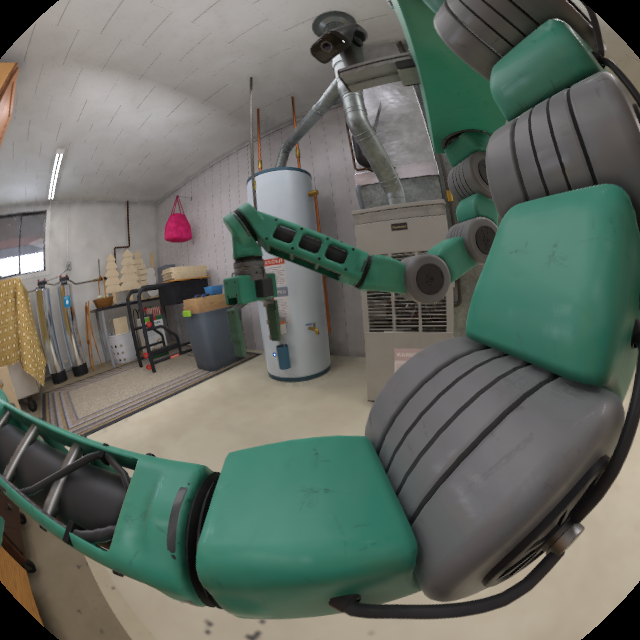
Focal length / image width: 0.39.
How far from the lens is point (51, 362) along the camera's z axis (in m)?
1.579

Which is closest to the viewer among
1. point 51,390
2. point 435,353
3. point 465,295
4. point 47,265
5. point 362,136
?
point 435,353

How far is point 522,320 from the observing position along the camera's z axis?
0.224 feet

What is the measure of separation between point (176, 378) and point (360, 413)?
157.9 centimetres

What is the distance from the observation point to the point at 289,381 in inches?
65.86

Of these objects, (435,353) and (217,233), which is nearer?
(435,353)

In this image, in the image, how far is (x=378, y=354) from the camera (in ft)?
3.926

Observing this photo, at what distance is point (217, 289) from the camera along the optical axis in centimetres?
214.6

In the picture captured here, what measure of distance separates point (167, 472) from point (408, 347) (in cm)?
114.9

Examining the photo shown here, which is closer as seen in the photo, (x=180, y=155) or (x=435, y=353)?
(x=435, y=353)

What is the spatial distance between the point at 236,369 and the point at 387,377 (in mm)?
1344

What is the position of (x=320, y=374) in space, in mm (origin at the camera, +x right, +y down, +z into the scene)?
(4, 384, 1724)

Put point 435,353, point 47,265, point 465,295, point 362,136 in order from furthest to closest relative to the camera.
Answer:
1. point 47,265
2. point 465,295
3. point 362,136
4. point 435,353

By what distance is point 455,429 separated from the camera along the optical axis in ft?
0.204

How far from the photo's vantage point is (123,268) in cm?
254.2

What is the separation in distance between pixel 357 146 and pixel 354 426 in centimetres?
140.9

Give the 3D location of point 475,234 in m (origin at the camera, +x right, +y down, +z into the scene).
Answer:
(0.319, -0.176, 0.422)

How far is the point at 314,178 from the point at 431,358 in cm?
218.7

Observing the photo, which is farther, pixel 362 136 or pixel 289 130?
pixel 289 130

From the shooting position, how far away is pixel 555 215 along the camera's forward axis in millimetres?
59

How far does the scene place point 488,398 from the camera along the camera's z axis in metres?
0.061

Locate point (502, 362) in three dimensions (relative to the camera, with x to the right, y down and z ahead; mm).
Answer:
(67, 16, 74)

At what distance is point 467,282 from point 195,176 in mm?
3245
